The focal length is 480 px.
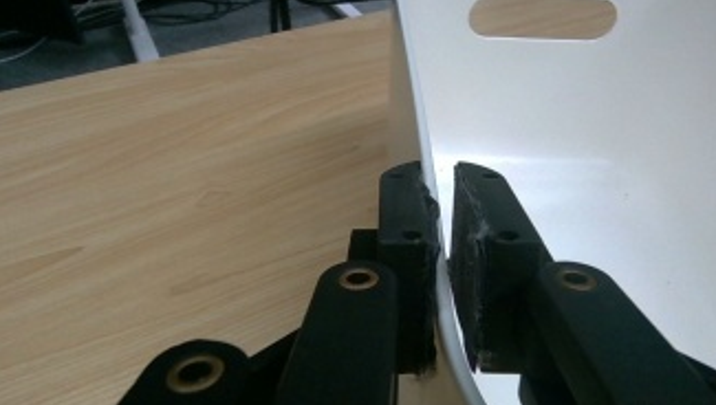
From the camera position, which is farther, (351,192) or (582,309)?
(351,192)

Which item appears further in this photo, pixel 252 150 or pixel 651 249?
pixel 252 150

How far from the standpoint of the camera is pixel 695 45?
0.25m

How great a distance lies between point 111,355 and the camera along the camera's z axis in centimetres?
22.8

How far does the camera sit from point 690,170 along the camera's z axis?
0.26 metres

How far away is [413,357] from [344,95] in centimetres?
32.4

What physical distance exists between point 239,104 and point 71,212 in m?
0.14

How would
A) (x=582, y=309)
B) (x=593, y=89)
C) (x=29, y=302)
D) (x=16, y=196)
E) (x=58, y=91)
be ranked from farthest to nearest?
(x=58, y=91)
(x=16, y=196)
(x=593, y=89)
(x=29, y=302)
(x=582, y=309)

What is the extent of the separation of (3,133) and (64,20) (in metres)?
1.27

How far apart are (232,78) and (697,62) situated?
0.33m

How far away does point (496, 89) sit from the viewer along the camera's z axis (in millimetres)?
278

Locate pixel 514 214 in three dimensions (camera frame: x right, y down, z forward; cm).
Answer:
(2.8, 0.2, 8.3)

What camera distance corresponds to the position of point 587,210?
27.6 centimetres

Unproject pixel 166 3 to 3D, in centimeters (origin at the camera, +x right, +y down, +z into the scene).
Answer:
(-74.4, -78.0, 190.3)

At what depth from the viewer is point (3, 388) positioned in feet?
0.72

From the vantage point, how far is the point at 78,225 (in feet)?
0.94

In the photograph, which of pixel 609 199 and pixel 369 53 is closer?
pixel 609 199

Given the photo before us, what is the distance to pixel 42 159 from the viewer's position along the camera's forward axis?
329mm

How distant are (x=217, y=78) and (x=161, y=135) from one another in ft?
0.27

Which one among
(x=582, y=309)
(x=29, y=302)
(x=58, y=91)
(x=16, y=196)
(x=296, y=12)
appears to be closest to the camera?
(x=582, y=309)

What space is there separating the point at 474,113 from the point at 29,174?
28.3cm

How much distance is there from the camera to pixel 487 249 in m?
0.08

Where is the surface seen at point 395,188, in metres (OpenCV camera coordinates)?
(0.008, -0.003, 0.097)
